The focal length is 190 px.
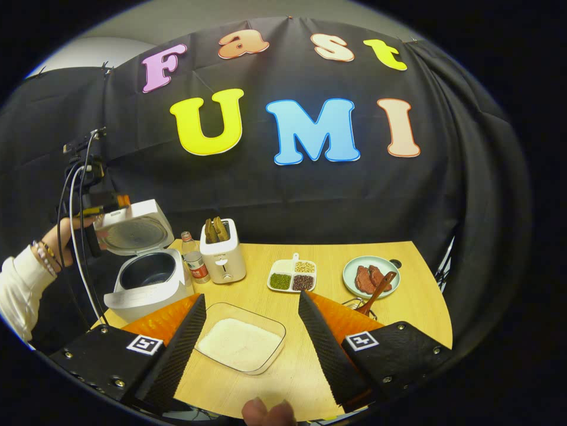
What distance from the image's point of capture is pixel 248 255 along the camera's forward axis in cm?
70.6

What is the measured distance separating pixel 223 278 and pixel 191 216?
0.405 metres

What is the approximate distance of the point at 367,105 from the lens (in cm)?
57.8

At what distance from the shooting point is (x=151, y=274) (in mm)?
483

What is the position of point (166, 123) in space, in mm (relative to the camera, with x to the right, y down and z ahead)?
(-465, -435, 602)

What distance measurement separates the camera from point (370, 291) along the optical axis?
48.6 cm

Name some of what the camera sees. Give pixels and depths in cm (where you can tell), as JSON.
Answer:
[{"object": "desk", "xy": [396, 299], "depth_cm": 45.2}, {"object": "wire holder", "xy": [354, 305]}, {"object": "clear rectangular tray", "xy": [241, 345]}, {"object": "white divided dish", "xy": [292, 277], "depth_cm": 57.9}, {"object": "small can", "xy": [196, 266], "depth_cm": 52.2}, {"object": "toaster", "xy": [223, 259], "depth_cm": 51.4}]

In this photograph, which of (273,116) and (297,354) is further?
(273,116)

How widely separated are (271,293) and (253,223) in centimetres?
36.9

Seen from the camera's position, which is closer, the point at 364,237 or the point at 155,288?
the point at 155,288

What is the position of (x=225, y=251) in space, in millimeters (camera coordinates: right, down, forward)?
(-162, 123, 510)

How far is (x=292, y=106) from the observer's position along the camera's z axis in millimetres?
605

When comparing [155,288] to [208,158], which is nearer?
[155,288]

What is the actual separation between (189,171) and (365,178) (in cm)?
71.9

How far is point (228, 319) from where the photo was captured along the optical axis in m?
0.420

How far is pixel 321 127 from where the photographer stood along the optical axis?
63.6 cm

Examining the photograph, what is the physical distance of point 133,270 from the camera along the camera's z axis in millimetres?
431

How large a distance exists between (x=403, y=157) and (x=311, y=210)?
0.487m
